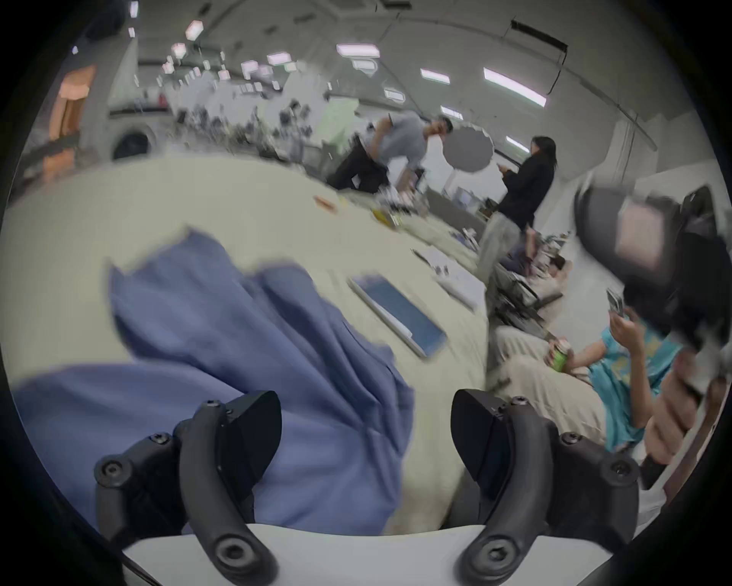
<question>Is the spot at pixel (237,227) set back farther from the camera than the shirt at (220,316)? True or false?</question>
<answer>true</answer>
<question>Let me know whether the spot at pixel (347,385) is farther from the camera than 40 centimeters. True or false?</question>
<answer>false</answer>
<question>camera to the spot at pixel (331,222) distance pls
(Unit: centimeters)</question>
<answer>50.7 centimeters or so.</answer>
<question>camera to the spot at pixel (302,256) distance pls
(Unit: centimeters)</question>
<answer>The camera is 32.6 centimeters from the spot at pixel (302,256).</answer>
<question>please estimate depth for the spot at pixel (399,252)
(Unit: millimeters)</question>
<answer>Maybe 534 millimeters.</answer>
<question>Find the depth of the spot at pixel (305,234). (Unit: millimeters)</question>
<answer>The spot at pixel (305,234) sits about 392 millimeters away.</answer>
